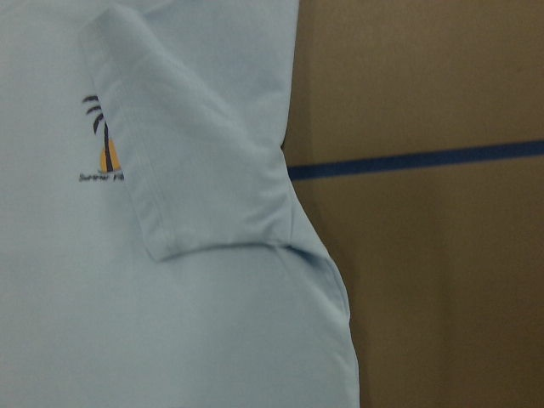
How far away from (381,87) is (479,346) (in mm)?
174

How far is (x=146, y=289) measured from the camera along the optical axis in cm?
26.4

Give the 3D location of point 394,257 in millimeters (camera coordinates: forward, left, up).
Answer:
(250, -77, -35)

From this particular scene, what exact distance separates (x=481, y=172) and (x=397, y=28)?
0.11 metres

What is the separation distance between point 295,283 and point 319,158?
0.273 ft

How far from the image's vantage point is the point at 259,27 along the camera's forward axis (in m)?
0.27

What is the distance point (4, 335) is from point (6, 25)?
228 mm

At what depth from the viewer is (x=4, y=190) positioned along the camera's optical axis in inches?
11.18

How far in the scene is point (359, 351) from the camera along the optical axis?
250 mm

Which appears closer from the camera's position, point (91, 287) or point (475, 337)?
point (475, 337)

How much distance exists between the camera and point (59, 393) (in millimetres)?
269

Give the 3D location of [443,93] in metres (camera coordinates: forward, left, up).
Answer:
(0.252, -0.109, 0.070)

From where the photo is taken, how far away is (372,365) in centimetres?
24.8

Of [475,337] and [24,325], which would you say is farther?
[24,325]

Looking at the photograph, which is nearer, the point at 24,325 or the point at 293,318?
the point at 293,318

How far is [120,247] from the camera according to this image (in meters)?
0.27

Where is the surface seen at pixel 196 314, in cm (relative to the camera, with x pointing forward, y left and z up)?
(25.9, 5.0, -7.4)

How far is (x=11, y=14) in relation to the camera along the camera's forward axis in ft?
0.96

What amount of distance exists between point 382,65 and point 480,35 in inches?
2.54

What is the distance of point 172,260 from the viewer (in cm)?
26.2

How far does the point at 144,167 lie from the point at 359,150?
145 millimetres
